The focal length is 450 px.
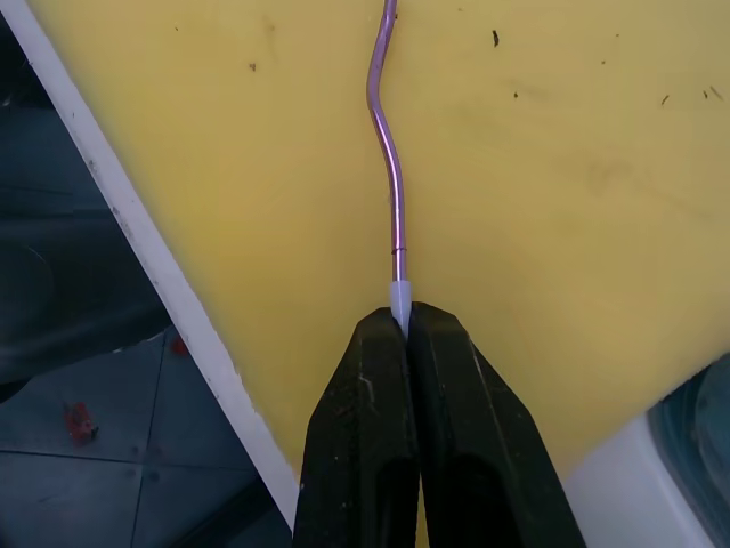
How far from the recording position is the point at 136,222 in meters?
0.115

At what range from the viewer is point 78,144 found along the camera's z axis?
12.3cm

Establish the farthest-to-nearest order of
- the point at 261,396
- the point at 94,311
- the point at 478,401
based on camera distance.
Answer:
the point at 94,311 → the point at 261,396 → the point at 478,401

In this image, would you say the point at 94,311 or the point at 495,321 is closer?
the point at 495,321

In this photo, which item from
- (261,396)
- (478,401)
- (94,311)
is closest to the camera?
(478,401)

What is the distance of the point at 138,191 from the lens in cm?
11.4

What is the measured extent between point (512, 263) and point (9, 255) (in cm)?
26.4

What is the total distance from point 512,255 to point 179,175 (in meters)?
0.089

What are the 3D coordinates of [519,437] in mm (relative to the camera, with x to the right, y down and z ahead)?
(21, 23, 62)

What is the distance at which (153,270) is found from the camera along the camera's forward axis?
4.57 inches

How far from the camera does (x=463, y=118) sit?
0.120 metres

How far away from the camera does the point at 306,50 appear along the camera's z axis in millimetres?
120

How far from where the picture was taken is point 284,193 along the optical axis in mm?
113

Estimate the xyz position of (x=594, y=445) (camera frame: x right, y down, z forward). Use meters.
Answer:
(0.059, 0.045, 0.115)

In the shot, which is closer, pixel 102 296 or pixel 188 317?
pixel 188 317

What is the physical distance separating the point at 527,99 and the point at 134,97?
107 millimetres

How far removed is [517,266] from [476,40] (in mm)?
65

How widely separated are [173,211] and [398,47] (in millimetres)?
74

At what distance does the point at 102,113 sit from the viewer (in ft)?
0.383

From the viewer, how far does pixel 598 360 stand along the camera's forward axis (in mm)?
116

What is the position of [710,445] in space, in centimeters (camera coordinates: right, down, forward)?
(9.3, 4.7, 12.0)

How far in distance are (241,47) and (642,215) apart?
12.0 centimetres

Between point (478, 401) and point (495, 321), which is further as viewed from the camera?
point (495, 321)
